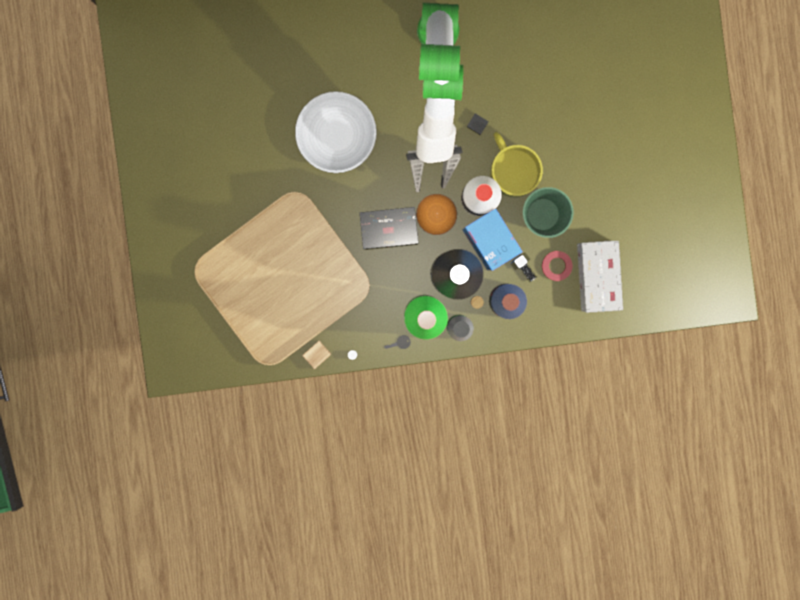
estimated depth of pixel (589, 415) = 3.7 meters.
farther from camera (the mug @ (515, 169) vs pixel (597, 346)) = Pixel (597, 346).
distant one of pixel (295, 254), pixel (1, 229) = Pixel (1, 229).
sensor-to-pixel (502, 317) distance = 2.8 meters.
